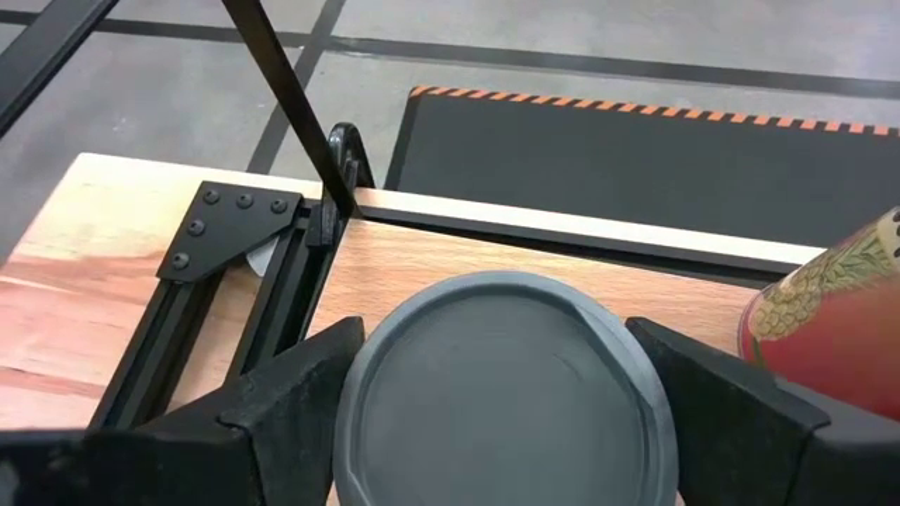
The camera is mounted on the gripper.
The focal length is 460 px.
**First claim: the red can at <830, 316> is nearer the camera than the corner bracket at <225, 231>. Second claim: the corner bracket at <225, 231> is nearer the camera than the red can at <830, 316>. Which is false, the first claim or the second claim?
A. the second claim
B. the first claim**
A. the second claim

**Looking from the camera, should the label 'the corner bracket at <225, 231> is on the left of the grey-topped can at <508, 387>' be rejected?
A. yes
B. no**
B. no

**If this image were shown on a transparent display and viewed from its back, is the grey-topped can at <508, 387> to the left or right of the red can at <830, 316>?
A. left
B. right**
B. right

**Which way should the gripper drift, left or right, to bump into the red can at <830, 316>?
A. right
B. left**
A. right

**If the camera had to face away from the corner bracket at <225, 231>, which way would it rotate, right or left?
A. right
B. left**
A. right

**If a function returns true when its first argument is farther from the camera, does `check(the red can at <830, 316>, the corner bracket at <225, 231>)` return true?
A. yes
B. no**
B. no

